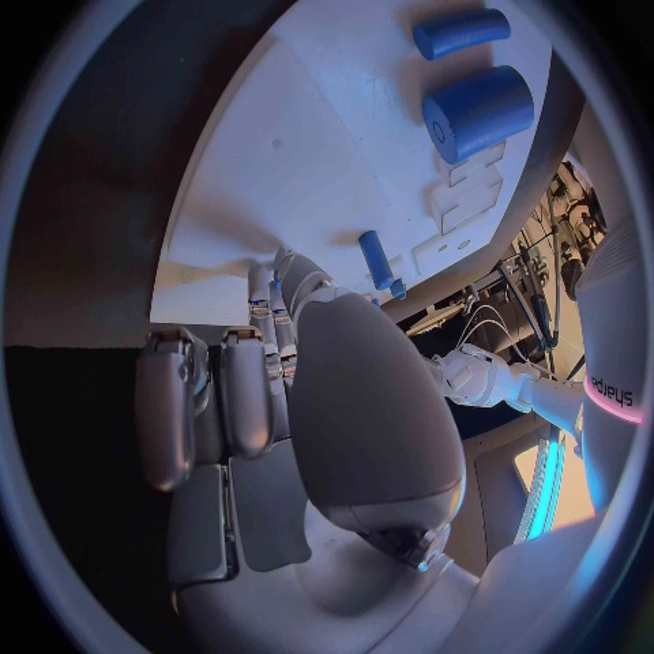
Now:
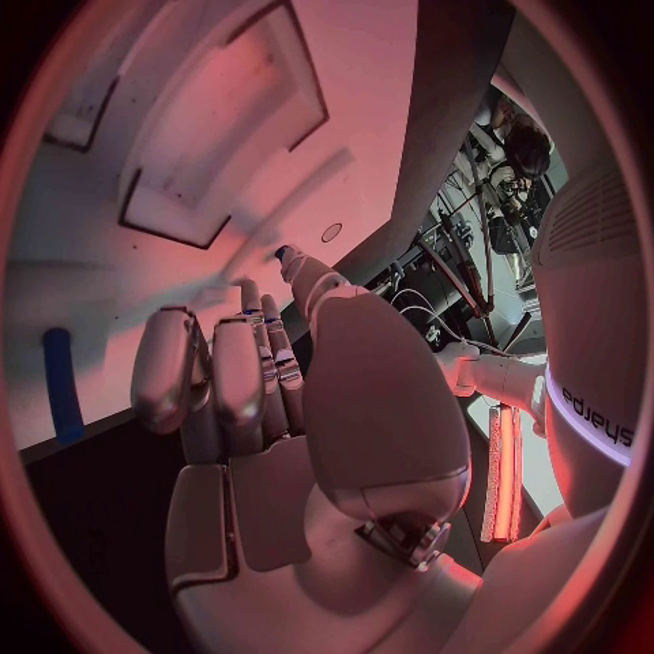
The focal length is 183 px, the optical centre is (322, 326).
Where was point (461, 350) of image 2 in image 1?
[524, 370]
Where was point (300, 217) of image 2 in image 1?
[457, 232]
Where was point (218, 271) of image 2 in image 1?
[415, 246]
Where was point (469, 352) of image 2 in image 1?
[531, 372]
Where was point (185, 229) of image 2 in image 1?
[445, 224]
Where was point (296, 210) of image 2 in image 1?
[458, 229]
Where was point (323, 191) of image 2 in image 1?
[470, 222]
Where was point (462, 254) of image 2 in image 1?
[536, 287]
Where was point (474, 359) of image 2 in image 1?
[535, 379]
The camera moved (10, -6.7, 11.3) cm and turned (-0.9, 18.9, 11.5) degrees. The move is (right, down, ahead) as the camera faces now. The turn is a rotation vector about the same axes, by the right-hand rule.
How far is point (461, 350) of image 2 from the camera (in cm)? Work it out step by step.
Match in image 1: (524, 370)
Lens distortion: too large to triangulate
Depth by eye ≈ 41.5 cm
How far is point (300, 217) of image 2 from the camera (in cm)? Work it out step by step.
Match in image 1: (457, 232)
Lens distortion: too large to triangulate
Depth by eye ≈ 12.0 cm
